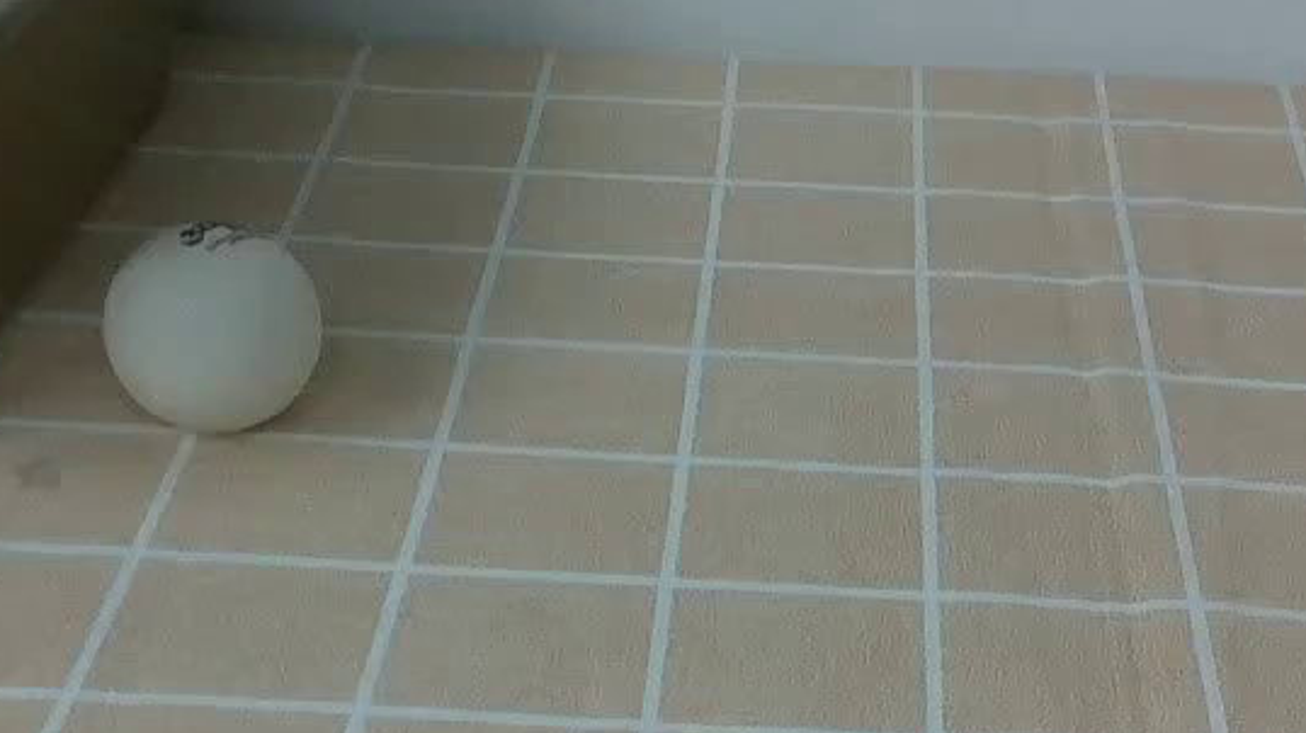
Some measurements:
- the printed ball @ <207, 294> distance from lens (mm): 407
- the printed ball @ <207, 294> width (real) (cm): 4.0
